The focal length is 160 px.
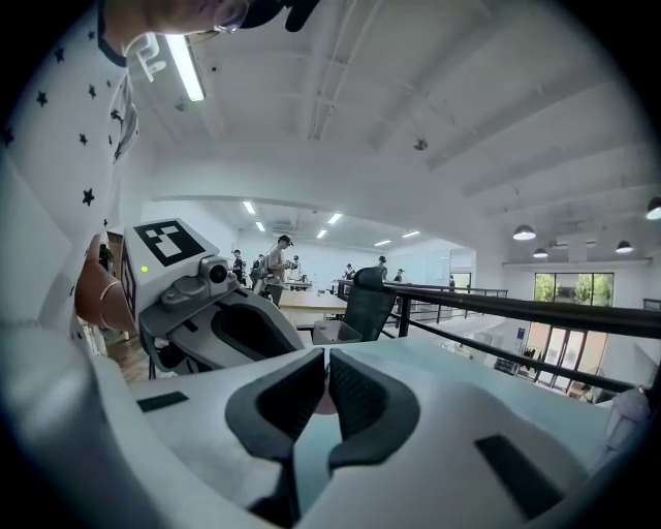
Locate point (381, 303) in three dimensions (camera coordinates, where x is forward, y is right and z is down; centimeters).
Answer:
(100.0, 33.8, 22.4)

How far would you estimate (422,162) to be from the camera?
8.686ft

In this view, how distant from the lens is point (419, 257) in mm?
4875

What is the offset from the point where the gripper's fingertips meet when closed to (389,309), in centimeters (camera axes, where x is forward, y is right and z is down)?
(81.7, 37.5, 19.5)

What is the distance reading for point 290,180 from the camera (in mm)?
2194

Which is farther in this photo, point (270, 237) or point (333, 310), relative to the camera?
point (270, 237)

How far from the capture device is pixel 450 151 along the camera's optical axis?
6.940 feet

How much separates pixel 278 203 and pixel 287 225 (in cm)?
270.0

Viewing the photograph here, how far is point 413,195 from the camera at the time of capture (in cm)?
276.3

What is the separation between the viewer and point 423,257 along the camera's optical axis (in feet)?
15.668

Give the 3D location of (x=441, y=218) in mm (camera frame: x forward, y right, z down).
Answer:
(2999, 2496, -1157)

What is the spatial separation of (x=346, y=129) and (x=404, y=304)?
2.780 meters

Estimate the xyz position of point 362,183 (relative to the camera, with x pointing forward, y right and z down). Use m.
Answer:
(2.483, 0.541, -1.502)

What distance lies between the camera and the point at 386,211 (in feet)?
8.692

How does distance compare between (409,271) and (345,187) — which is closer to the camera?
(345,187)

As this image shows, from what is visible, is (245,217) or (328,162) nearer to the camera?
(328,162)

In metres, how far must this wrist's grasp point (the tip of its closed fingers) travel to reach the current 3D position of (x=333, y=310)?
1.440

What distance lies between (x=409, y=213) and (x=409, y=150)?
1.255m

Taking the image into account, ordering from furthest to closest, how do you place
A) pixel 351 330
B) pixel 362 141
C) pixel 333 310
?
pixel 362 141 > pixel 333 310 > pixel 351 330

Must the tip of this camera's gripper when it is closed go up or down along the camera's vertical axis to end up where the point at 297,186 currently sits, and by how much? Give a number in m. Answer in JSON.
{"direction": "up", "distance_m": 1.349}

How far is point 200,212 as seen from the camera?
352.1cm

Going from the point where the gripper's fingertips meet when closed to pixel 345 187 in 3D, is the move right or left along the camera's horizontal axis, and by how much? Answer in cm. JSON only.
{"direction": "right", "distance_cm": 25.0}

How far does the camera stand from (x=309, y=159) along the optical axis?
7.297ft

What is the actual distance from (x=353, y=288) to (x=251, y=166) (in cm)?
238.2

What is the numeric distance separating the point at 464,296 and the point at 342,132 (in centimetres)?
291.7

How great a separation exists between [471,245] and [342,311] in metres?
4.267

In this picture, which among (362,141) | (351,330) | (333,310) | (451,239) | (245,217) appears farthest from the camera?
(245,217)
